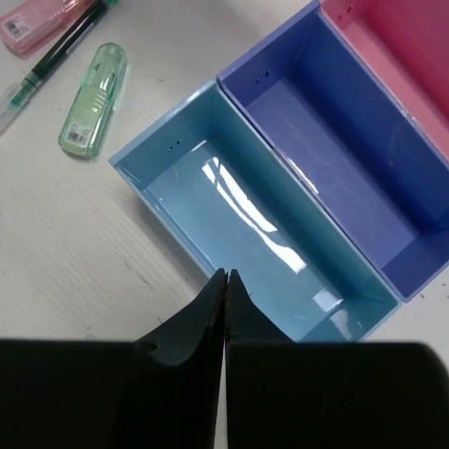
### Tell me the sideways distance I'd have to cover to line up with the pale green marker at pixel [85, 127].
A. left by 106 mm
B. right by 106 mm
A

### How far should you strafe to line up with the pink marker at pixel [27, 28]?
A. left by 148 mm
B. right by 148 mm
A

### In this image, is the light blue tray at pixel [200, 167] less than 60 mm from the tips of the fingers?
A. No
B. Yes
A

